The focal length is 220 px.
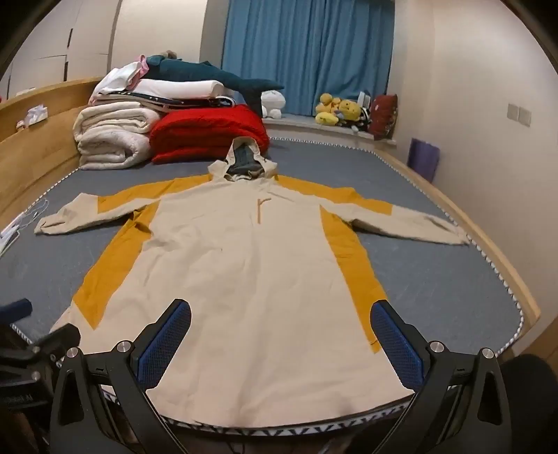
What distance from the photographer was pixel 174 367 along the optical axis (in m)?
0.23

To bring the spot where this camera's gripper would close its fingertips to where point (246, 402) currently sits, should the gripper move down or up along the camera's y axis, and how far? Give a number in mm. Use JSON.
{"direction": "down", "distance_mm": 174}

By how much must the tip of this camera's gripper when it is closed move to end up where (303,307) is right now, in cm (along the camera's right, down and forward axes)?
(4.1, 8.6, 23.3)

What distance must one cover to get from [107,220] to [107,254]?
0.16m

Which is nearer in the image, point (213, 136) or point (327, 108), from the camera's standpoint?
point (213, 136)

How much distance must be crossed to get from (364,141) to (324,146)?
1.039ft

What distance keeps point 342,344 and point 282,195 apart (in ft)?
1.68

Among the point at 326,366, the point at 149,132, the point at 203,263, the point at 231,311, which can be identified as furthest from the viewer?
the point at 149,132

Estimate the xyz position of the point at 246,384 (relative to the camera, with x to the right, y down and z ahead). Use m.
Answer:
(-0.044, 0.195, 0.235)

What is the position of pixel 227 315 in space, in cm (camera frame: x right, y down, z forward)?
(-8.2, 12.3, 31.8)

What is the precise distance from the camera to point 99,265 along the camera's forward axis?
1.068 feet

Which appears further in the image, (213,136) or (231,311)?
(213,136)

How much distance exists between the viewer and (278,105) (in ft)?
4.35

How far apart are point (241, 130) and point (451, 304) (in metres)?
1.01

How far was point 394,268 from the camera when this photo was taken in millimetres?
515

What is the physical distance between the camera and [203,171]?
0.83 metres

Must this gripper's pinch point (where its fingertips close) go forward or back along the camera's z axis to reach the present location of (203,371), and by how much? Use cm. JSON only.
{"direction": "forward", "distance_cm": 11.0}

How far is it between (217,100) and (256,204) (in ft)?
2.21

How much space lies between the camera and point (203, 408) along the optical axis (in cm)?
19.1

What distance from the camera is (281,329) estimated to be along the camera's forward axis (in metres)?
0.32

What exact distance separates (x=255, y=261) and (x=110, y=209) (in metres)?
0.47

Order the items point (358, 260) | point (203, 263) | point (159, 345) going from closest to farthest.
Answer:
point (159, 345) < point (203, 263) < point (358, 260)

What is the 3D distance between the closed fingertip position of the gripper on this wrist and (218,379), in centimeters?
20.2

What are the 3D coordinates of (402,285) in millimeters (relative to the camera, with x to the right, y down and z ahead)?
(305, 120, 461)

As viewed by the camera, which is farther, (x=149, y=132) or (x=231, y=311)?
(x=149, y=132)

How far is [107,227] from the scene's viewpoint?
0.44 metres

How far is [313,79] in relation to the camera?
65.10 inches
